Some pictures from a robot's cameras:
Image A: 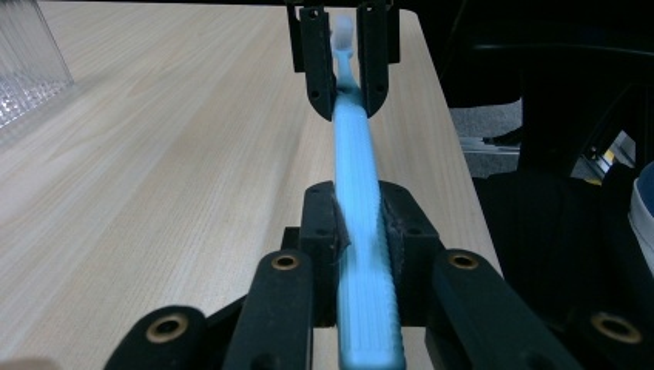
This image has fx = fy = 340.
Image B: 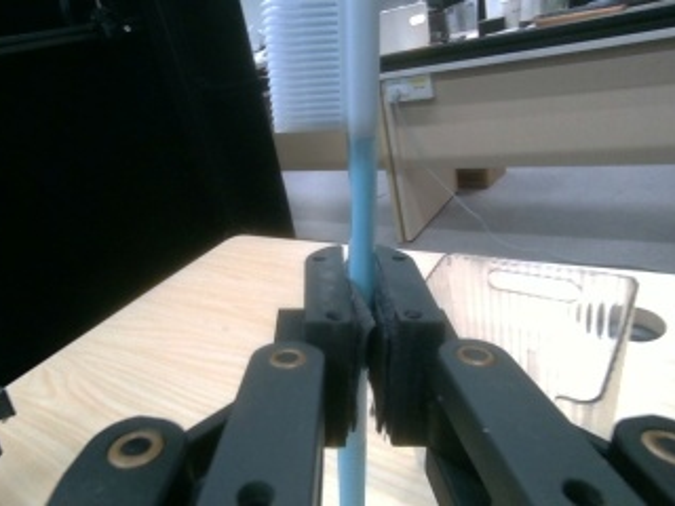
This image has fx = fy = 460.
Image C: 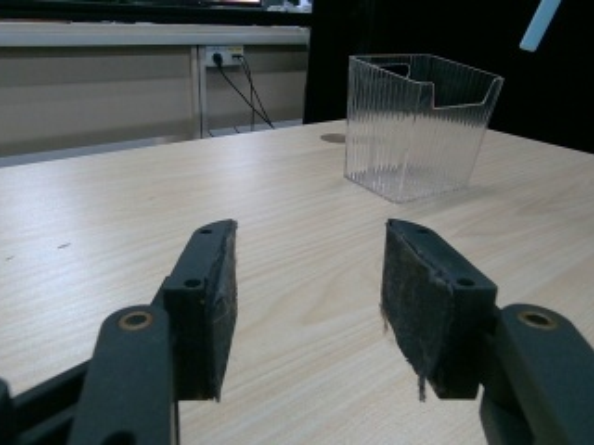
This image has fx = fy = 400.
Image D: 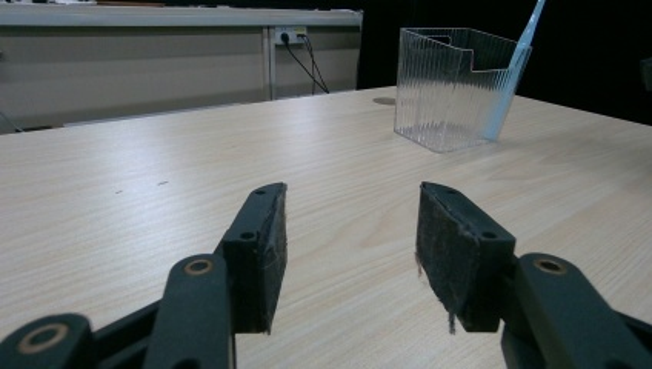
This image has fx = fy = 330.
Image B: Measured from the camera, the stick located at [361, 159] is 8.5 cm away.
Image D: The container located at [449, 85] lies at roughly 31.3 cm from the camera.
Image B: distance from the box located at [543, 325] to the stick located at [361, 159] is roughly 24.5 cm
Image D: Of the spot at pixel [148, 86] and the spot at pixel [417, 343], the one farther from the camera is the spot at pixel [148, 86].
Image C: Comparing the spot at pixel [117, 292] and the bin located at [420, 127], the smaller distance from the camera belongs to the spot at pixel [117, 292].
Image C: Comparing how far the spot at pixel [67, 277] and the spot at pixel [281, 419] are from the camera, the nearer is the spot at pixel [281, 419].
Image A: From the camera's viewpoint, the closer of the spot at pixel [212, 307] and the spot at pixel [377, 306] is the spot at pixel [377, 306].
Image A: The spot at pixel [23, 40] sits 23.7 cm from the camera.
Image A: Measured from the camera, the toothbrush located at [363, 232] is 7.9 cm away.
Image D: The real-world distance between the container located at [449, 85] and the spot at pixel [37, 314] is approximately 33.6 cm.
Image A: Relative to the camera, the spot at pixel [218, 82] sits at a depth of 28.6 cm.
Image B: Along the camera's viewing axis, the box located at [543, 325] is 28.8 cm out.
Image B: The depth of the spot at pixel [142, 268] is 147.4 cm.
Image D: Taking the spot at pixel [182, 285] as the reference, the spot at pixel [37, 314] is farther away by 9.4 cm.
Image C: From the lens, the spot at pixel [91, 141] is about 142.8 cm away.
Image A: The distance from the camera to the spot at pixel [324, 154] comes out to 21.0 cm.
